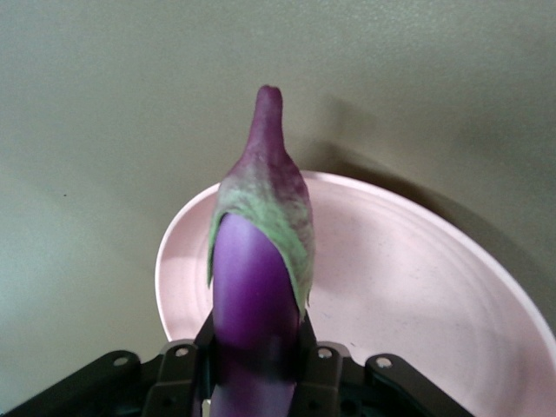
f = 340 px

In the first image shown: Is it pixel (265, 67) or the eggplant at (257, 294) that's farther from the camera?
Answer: pixel (265, 67)
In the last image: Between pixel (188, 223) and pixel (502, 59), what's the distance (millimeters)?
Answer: 143
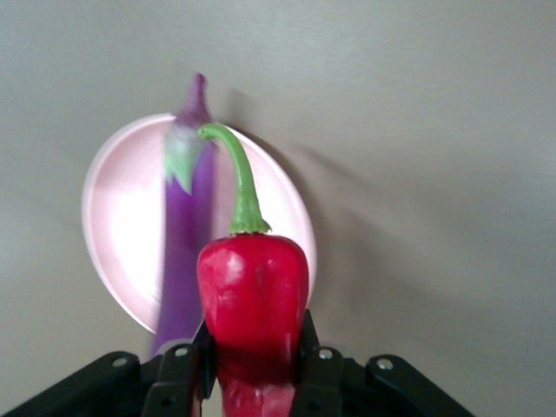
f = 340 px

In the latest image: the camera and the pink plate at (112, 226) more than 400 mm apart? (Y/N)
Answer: N
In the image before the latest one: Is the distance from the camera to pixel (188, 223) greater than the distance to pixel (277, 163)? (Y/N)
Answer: Y
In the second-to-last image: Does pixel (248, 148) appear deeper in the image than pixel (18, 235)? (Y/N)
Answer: N
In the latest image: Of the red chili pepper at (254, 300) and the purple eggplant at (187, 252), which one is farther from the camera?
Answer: purple eggplant
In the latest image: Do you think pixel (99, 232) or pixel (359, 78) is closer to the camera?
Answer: pixel (359, 78)
